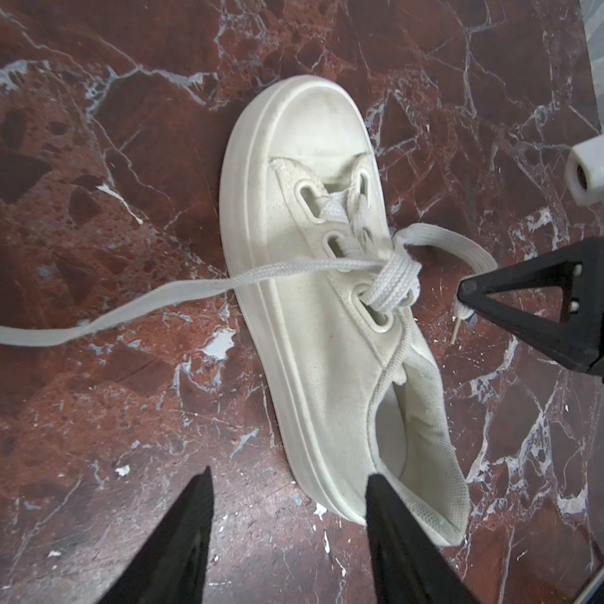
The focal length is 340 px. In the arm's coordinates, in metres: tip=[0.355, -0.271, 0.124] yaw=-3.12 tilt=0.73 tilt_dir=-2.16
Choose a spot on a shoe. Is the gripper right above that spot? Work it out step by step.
Shoe: pixel (346, 355)
Going straight down, the gripper lands at: (194, 417)
Offset right in the picture ~ 0.054 m
Offset up in the picture ~ 0.034 m
Picture right, in the arm's axes = (cos(yaw), sin(yaw)) = (cos(-3.12), sin(-3.12)) = (-1.000, -0.022)
Picture up, in the arm's axes = (-sin(yaw), cos(yaw)) = (0.022, -1.000)
Move = offset right * picture right + offset up * picture up = 0.054 * (-1.000, -0.022) + 0.034 * (0.022, -1.000) = (-0.053, -0.035) m
New position = tip + move = (0.355, -0.271) + (-0.053, -0.035) = (0.302, -0.306) m
Distance to move = sqrt((-0.053)**2 + (-0.035)**2) = 0.064 m
Lined up (within 0.02 m)? 0.064 >= 0.02, so no
